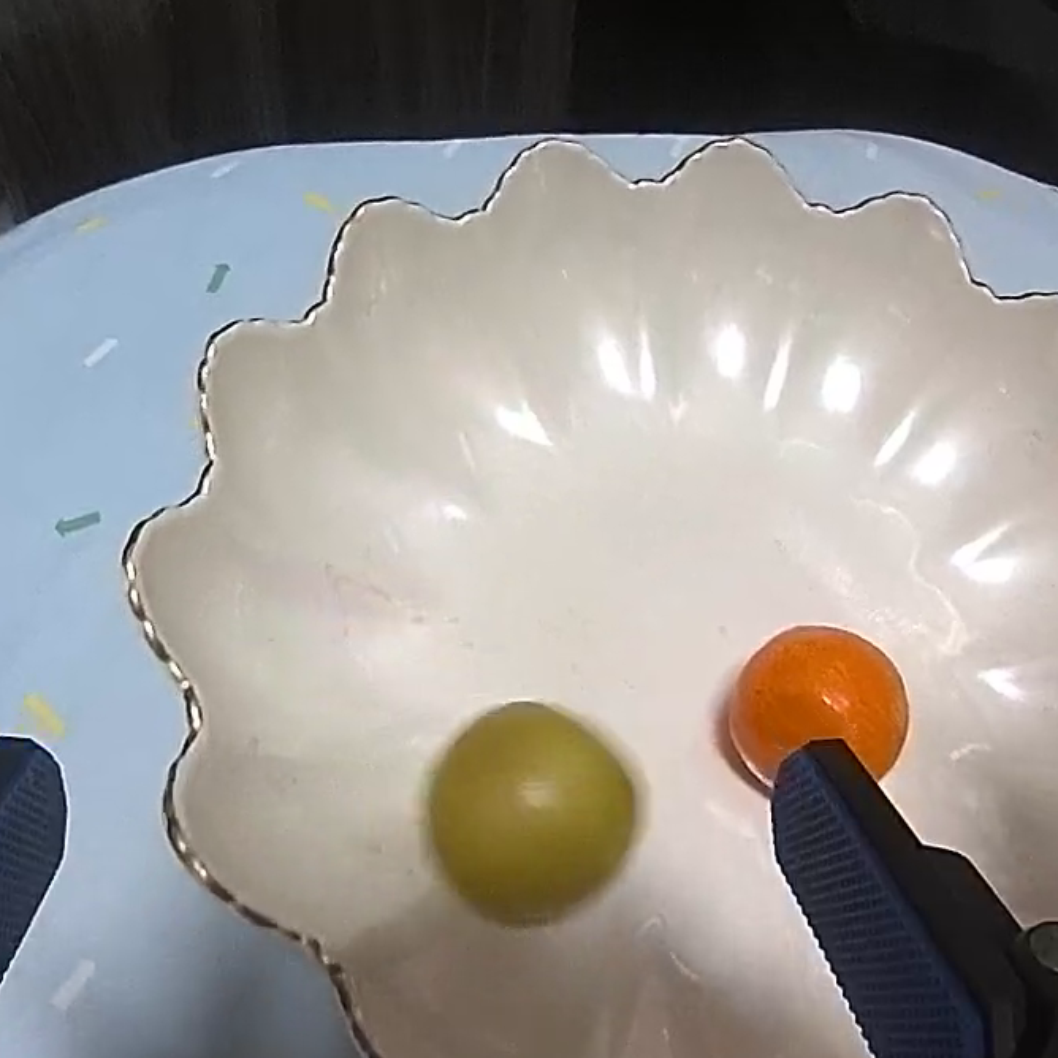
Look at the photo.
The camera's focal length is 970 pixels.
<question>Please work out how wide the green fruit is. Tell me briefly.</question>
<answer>Close to 4.6 cm.</answer>
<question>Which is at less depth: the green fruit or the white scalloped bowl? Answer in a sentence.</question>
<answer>Pretty sure it's the green fruit.</answer>
